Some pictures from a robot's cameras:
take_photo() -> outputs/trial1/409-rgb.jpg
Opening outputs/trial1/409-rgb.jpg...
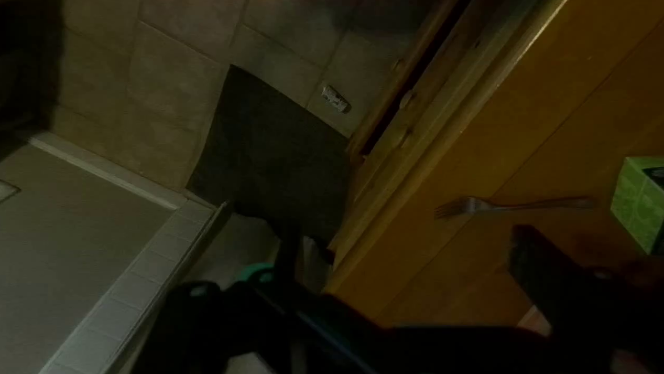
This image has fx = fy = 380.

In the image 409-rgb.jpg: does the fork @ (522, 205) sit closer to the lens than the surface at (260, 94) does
yep
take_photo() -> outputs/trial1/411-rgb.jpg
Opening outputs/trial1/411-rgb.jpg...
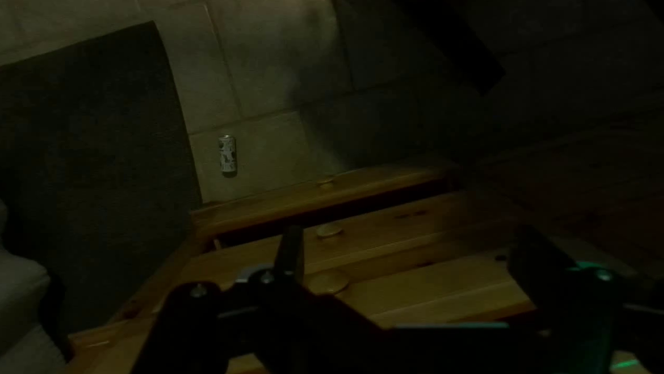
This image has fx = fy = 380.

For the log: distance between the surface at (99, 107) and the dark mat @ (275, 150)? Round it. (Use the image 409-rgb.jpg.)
0.7 metres
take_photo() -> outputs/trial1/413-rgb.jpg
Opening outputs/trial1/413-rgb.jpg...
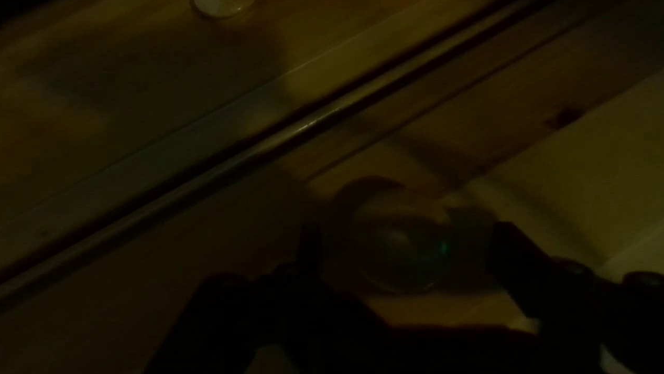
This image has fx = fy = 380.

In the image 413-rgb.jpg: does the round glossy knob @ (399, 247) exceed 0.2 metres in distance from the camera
nope
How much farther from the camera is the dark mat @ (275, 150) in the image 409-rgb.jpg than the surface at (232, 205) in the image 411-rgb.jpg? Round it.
0.6 metres
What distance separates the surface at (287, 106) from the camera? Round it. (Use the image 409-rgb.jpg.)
1.4 metres
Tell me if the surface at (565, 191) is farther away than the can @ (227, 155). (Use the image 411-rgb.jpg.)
nope
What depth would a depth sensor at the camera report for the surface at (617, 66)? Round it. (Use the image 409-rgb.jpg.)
0.4 metres
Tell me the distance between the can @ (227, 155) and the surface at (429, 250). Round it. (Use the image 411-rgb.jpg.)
0.7 metres
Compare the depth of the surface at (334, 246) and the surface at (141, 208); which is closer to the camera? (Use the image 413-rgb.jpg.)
the surface at (334, 246)
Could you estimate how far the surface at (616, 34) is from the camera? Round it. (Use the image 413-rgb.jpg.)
0.2 metres
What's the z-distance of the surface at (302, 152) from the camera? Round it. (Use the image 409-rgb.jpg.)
1.4 metres
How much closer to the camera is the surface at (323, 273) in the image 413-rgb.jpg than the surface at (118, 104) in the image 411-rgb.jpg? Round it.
0.8 metres
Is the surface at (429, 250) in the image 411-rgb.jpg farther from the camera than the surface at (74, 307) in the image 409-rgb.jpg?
nope
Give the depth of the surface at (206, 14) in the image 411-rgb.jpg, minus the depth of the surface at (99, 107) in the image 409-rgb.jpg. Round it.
-0.5 metres
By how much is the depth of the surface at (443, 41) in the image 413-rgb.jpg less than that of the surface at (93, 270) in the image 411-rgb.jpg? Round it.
0.8 metres
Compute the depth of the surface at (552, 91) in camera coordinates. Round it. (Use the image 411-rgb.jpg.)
1.0 metres
